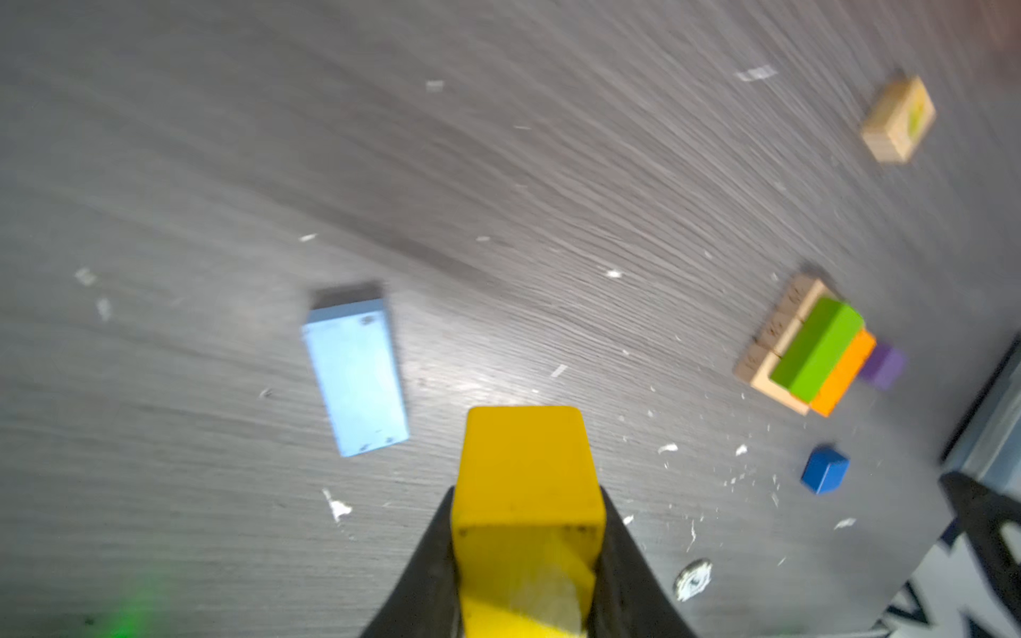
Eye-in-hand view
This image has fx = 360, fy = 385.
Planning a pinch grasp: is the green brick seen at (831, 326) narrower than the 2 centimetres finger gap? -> Nope
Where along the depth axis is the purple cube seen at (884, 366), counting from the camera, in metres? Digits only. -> 0.281
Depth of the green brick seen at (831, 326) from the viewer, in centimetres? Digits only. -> 21.7
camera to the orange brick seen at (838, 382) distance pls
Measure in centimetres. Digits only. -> 24.0
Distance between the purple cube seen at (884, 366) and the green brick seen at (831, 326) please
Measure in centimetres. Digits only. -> 12.1
